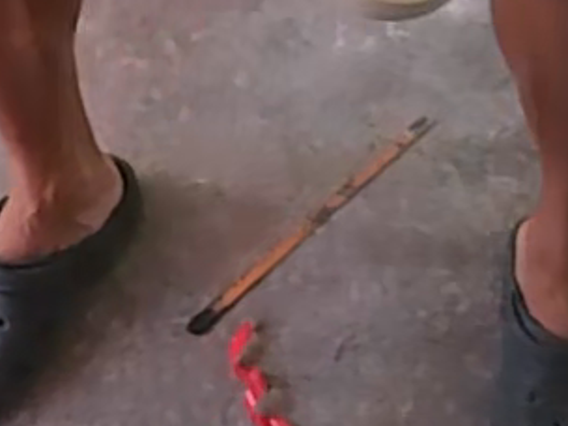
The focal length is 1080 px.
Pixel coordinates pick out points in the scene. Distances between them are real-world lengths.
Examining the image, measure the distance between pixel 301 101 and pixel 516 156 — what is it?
8.54 inches

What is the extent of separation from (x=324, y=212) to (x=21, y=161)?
0.949 ft

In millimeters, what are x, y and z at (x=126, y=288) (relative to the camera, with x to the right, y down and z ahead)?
(-141, 68, 969)

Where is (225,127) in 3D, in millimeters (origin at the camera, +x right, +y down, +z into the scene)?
(-57, -82, 1058)

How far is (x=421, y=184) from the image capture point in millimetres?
1025

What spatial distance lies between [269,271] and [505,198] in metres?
0.24

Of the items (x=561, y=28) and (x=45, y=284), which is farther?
(x=45, y=284)

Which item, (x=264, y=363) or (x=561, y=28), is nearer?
(x=561, y=28)

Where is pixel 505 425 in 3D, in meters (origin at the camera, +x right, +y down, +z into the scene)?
(0.177, 0.170, 0.856)

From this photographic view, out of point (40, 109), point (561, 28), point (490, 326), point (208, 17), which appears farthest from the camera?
point (208, 17)

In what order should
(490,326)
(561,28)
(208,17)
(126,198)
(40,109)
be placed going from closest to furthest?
(561,28), (40,109), (490,326), (126,198), (208,17)

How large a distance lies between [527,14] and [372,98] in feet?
1.37

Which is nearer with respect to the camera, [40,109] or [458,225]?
[40,109]

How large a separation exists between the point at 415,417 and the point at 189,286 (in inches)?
9.18

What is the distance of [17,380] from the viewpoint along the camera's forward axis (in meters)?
0.93

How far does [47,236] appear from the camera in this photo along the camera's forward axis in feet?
2.97

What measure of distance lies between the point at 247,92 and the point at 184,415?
336 mm

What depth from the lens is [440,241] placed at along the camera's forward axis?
990 mm

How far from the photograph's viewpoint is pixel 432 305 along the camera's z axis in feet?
3.09

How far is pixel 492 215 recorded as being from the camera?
1.03 m

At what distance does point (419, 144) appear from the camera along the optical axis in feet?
3.48

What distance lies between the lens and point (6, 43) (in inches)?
28.52

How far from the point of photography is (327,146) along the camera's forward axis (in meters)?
1.05
